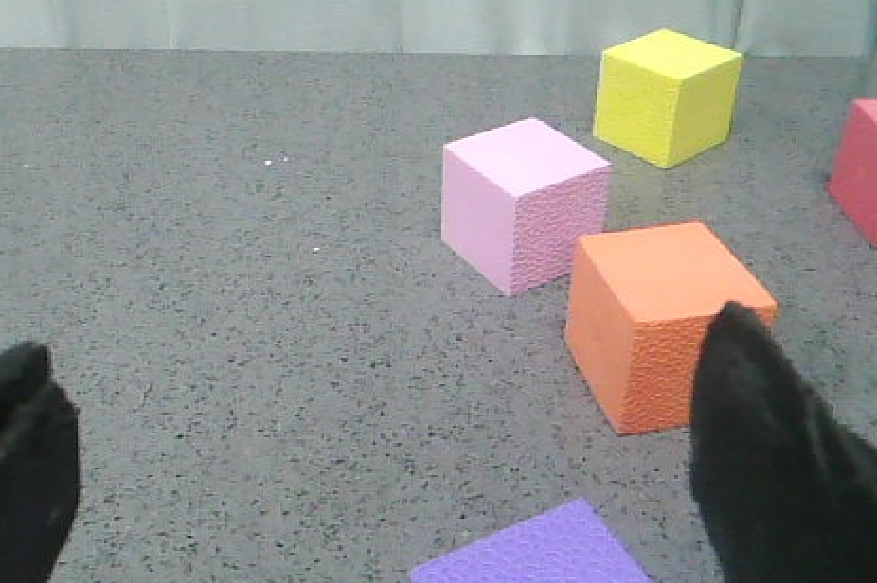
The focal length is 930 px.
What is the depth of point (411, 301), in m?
0.462
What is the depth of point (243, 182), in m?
0.565
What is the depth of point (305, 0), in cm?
72.0
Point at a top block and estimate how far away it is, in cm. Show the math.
Location: (665, 88)
Edges: (599, 87), (731, 111)
Size in the image = √((731 − 599)² + (111 − 87)²) = 134 px
Real size ≈ 8.4 cm
Distance = focal length × real size / size in the image = 930 × 8.4 / 134 = 58.3 cm
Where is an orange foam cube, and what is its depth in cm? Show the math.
Location: (648, 286)
Edges: (586, 378), (721, 243)
Size in the image = √((721 − 586)² + (378 − 243)²) = 191 px
Real size ≈ 8.1 cm
Distance = focal length × real size / size in the image = 930 × 8.1 / 191 = 39.4 cm
